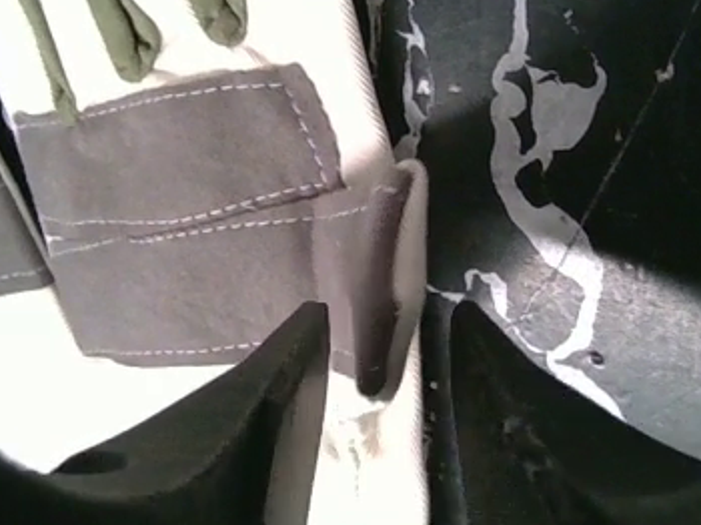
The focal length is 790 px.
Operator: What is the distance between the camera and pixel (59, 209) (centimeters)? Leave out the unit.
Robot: 23.8
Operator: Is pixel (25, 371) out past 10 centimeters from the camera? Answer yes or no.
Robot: Yes
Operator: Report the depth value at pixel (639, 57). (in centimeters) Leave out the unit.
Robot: 13.7
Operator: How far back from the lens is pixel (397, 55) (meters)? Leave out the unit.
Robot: 0.166
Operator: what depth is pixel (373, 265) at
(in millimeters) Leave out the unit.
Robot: 155
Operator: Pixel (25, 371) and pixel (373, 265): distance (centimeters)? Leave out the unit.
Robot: 18.8
